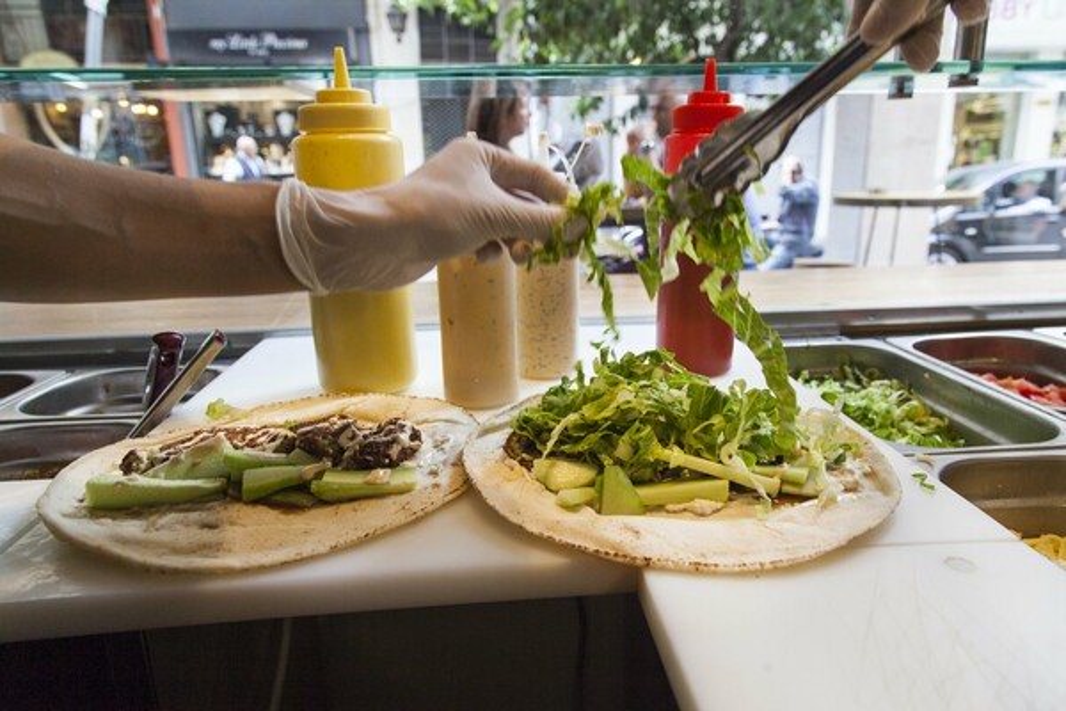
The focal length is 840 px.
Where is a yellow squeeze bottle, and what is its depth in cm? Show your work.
Location: (356, 164)
Endpoints: (338, 47), (370, 388)
Apparent size = √((370 - 338)² + (388 - 47)²) = 342 px
True size ≈ 26.7 cm
Distance from the camera = focal length · true size / apparent size = 840 · 26.7 / 342 = 65.6 cm
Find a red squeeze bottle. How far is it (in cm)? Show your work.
Location: (684, 290)
Endpoints: (692, 368), (709, 59)
Apparent size = √((709 - 692)² + (368 - 59)²) = 309 px
True size ≈ 25.7 cm
Distance from the camera = focal length · true size / apparent size = 840 · 25.7 / 309 = 69.9 cm
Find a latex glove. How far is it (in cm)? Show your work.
Location: (414, 217)
Endpoints: (283, 249), (564, 185)
Apparent size = √((564 - 283)² + (249 - 185)²) = 288 px
True size ≈ 17.2 cm
Distance from the camera = focal length · true size / apparent size = 840 · 17.2 / 288 = 50.2 cm
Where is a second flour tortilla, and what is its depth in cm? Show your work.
Location: (681, 530)
Endpoints: (478, 491), (883, 519)
Apparent size = √((883 - 478)² + (519 - 491)²) = 406 px
True size ≈ 22.2 cm
Distance from the camera = focal length · true size / apparent size = 840 · 22.2 / 406 = 45.9 cm
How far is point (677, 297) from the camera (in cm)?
69.5
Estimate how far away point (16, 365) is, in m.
0.798
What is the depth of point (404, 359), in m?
0.688
